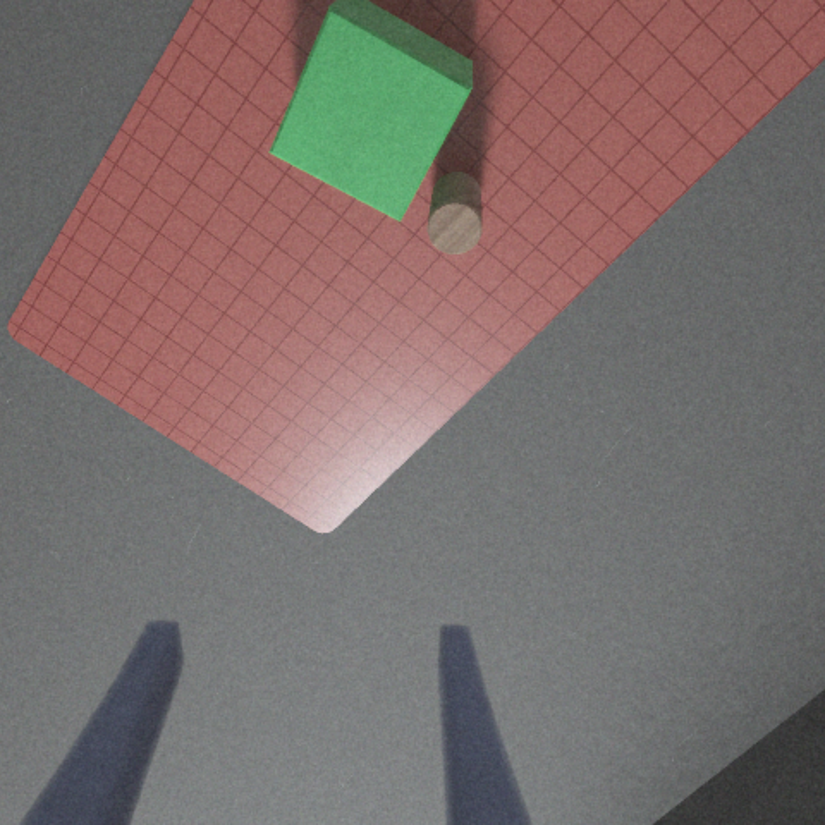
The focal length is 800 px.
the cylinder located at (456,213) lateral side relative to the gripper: right
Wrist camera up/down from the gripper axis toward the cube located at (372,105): up
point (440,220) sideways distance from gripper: right 2.6 centimetres
